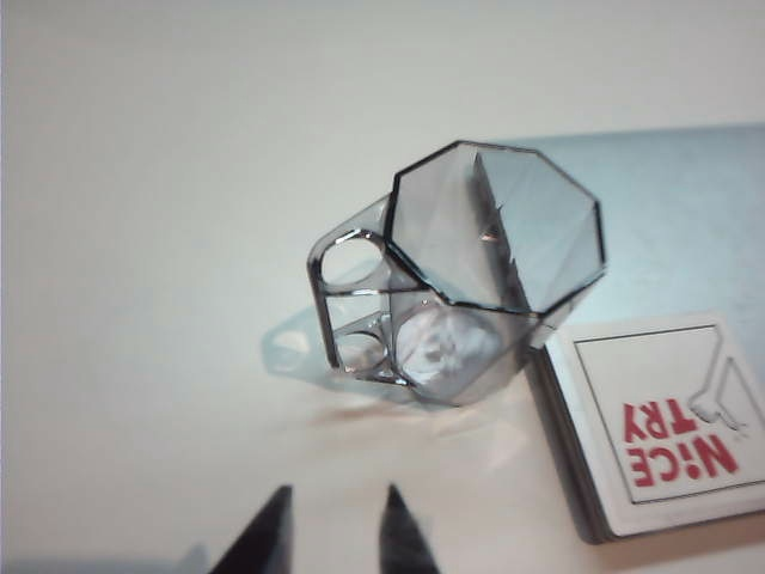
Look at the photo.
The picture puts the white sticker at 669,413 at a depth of 24.8 cm.
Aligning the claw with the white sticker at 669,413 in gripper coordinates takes 13.4 cm to the right and 9.1 cm down.
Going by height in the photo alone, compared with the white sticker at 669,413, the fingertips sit lower.
